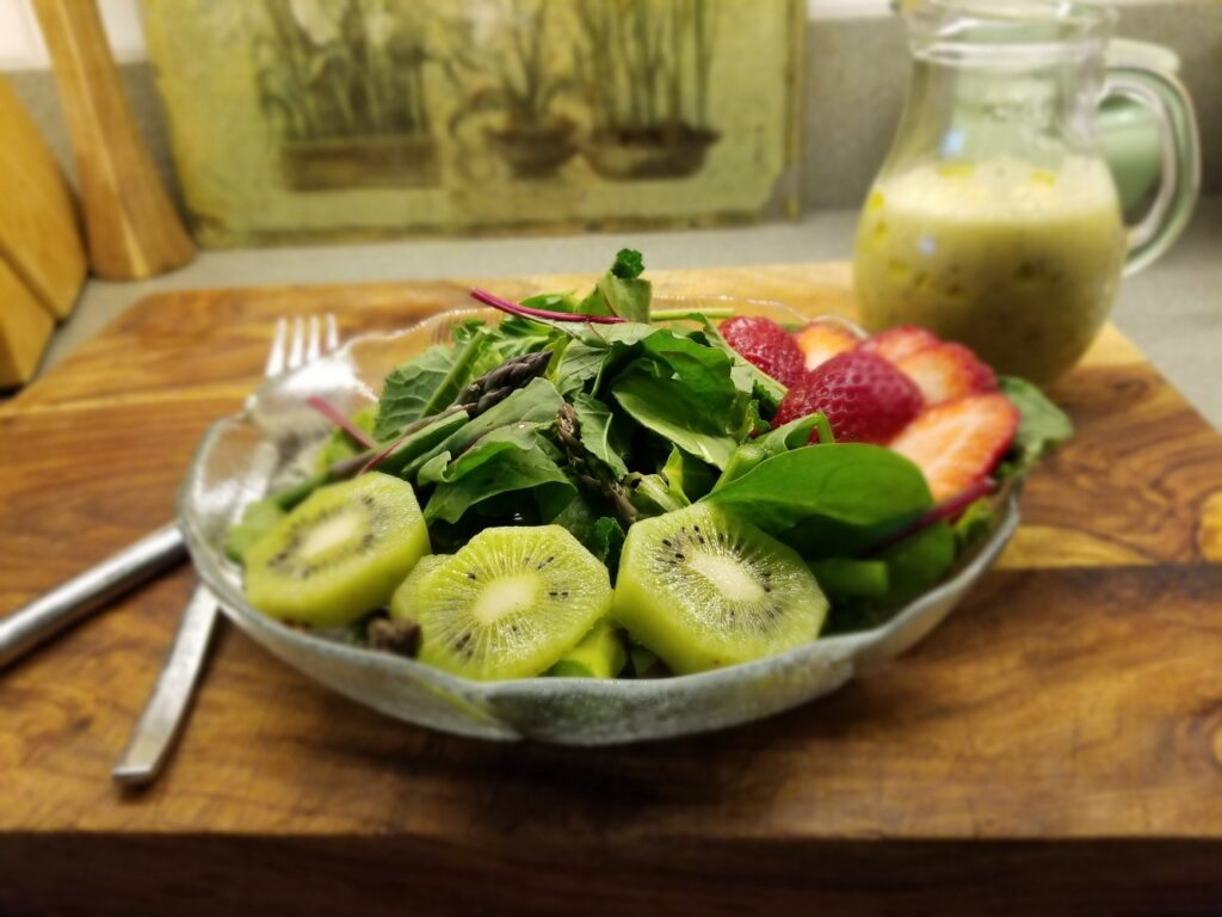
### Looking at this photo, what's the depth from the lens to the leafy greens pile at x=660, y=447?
~0.350 m

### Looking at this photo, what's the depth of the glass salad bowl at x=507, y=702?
~0.305 m

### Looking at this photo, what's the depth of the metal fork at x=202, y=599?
~0.390 m

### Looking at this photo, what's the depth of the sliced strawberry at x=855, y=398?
~0.382 m

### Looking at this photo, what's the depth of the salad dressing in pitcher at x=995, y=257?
~0.445 m

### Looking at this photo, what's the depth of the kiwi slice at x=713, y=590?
~0.324 m

